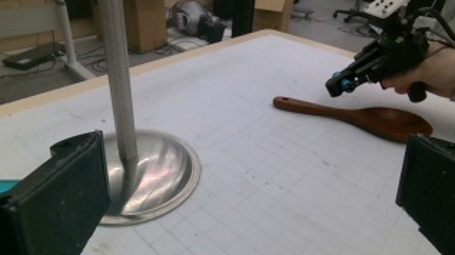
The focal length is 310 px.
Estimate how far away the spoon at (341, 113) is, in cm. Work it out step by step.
Physical size ≈ 22.0 cm
Edge pixels: (273, 100), (430, 132)
Apparent size = √((430 - 273)² + (132 - 100)²) = 160 px
Distance = focal length × physical size / apparent size = 310 × 22.0 / 160 = 42.6 cm
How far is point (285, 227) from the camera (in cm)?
28.0
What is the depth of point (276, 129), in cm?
41.6
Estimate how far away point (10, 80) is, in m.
1.870
